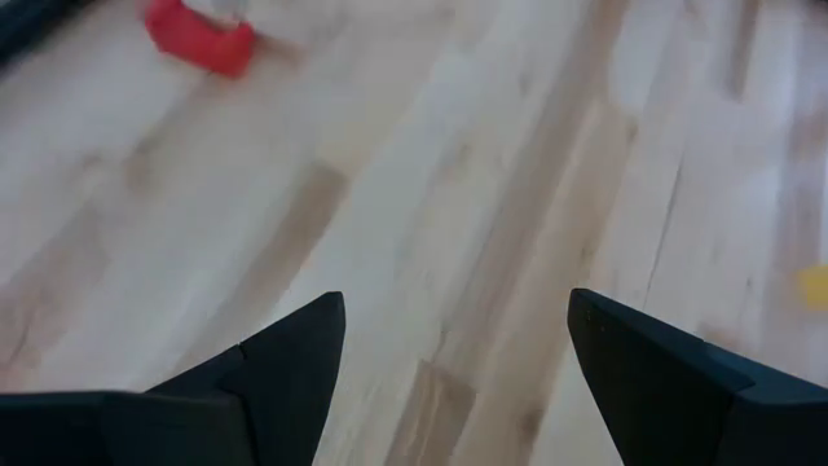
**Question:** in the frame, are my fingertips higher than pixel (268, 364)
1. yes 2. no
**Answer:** 1

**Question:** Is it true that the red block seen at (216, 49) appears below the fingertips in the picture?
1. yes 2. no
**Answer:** 2

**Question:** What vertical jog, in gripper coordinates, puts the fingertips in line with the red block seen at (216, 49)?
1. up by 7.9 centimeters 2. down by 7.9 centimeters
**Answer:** 1

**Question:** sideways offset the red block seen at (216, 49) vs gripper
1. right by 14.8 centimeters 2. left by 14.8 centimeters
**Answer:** 2

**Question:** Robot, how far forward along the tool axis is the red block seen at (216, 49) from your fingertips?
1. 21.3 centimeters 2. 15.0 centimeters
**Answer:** 1

